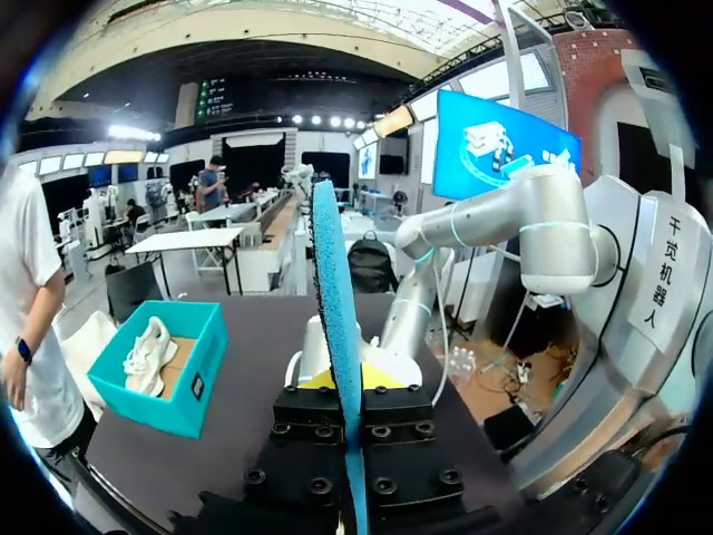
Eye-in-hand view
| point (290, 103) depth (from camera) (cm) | 461 |
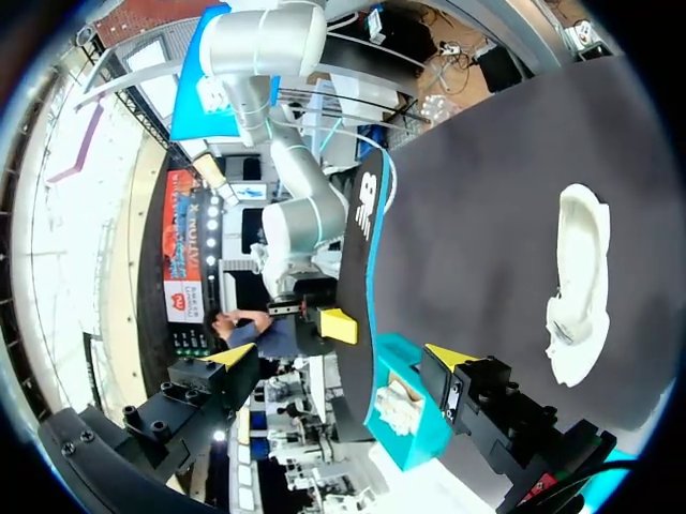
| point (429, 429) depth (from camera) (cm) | 39 |
